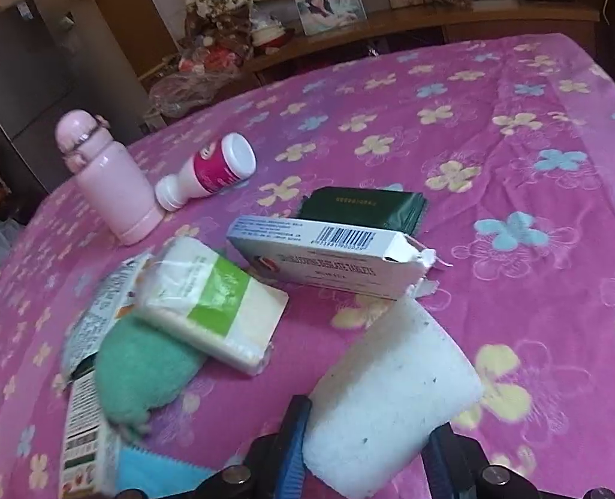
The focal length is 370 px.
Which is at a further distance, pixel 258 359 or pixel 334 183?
pixel 334 183

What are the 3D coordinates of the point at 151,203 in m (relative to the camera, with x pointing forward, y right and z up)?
(0.385, -0.174, 0.055)

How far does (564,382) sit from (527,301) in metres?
0.05

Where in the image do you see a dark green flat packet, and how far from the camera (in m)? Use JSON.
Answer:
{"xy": [361, 209], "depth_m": 0.223}

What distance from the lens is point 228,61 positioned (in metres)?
1.29

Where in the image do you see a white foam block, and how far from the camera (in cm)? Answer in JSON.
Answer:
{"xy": [391, 413], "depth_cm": 8.9}

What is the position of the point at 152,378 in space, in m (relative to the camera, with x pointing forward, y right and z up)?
(0.178, -0.086, -0.065)

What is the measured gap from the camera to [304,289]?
22.3cm

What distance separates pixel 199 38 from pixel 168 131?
34.86 inches

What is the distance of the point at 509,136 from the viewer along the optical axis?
0.860 feet

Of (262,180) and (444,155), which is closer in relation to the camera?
(444,155)

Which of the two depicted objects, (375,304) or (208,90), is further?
(208,90)

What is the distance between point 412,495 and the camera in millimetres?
116

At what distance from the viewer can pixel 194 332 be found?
0.18m

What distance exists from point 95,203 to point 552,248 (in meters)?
0.41

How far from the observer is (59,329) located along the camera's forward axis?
354 mm

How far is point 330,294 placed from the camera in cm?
21.2

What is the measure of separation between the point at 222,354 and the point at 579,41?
1.37 metres

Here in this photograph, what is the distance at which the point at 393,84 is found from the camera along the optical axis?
0.43m
